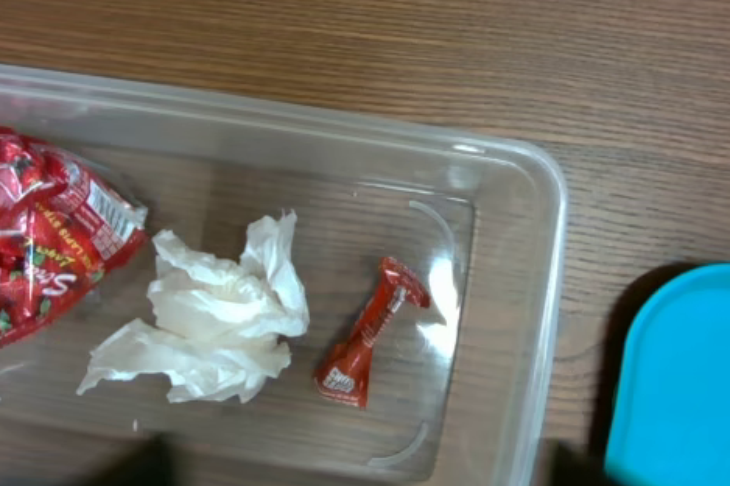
How far must the jaws travel forward to reach the level of the crumpled napkin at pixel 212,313? No need to be exact. Answer in a sentence.
Answer:
Along the tool axis, the crumpled napkin sits beyond the tool tip by 13 centimeters.
how far is the small red wrapper at pixel 368,338 in front of gripper along the direction its pointing
No need to be exact. Answer in a sentence.
Answer:
The remaining forward travel before the fingers are even with the small red wrapper at pixel 368,338 is 15 centimeters.
gripper has to go right for the big red wrapper at pixel 17,229? Answer yes or no.
Answer:
No
